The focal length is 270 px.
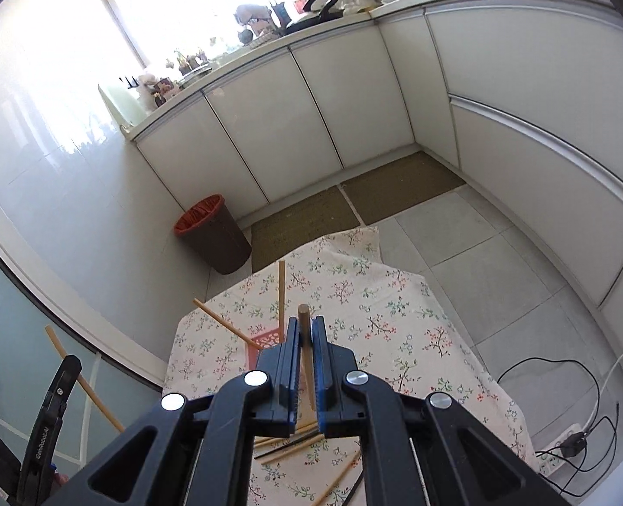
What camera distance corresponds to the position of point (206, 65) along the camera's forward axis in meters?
1.190

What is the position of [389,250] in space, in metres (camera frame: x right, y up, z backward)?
(0.272, 0.011, -0.910)

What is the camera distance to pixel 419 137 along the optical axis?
1141 mm

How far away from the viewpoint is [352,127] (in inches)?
44.35

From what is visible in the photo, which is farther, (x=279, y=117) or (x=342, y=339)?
(x=279, y=117)

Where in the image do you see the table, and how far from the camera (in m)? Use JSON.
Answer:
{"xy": [398, 313], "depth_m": 0.442}

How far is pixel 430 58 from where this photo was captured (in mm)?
665

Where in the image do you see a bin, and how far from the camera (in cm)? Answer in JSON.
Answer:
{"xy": [212, 234], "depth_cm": 104.0}

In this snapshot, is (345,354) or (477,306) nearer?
(345,354)

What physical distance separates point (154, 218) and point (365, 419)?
116.1 cm

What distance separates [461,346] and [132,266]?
950 mm

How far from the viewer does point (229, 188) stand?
1220 mm

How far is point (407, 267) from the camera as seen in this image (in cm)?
82.7

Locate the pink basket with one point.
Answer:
(264, 343)

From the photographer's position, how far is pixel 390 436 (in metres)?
0.052

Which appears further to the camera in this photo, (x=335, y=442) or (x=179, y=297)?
(x=179, y=297)

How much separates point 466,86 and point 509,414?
831 millimetres

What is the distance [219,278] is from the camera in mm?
1195

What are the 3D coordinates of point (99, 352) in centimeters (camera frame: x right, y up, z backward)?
(-46.0, -21.3, -41.4)

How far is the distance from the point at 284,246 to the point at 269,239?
0.117m
